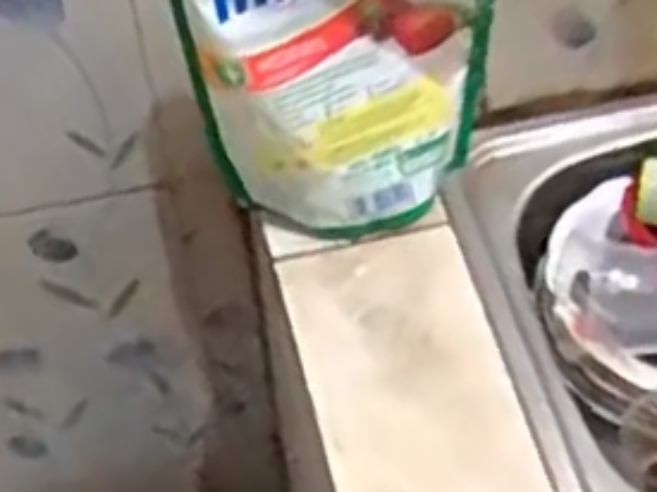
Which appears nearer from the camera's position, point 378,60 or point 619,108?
point 378,60

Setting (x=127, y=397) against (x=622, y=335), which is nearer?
(x=622, y=335)

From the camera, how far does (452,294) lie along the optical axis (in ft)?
3.107

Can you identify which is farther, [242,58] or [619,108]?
[619,108]

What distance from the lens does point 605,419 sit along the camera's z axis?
3.186 feet

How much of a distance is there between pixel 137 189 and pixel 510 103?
283 mm

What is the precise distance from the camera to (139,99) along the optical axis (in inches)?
38.68

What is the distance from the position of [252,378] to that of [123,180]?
289 millimetres

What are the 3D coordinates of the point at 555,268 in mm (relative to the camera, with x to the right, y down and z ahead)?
(159, 16, 988)

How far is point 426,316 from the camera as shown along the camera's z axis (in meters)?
0.931

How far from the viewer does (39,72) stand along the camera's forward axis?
0.948 metres

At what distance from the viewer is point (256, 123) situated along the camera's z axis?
36.64 inches

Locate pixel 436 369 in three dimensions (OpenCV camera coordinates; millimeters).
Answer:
(70, 80, 910)

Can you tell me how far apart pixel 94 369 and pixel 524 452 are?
45.1cm

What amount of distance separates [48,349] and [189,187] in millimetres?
207

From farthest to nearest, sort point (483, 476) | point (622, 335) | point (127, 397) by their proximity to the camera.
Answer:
point (127, 397)
point (622, 335)
point (483, 476)

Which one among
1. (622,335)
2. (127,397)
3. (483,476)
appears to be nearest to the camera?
(483,476)

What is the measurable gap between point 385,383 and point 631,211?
0.221m

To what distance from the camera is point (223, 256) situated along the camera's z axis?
44.52 inches

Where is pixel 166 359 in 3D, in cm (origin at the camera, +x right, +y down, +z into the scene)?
(-14.0, 9.8, 120.1)

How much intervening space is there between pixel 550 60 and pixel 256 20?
10.07 inches

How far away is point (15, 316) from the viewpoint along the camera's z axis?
1125 millimetres

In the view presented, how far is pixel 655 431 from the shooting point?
0.983 meters
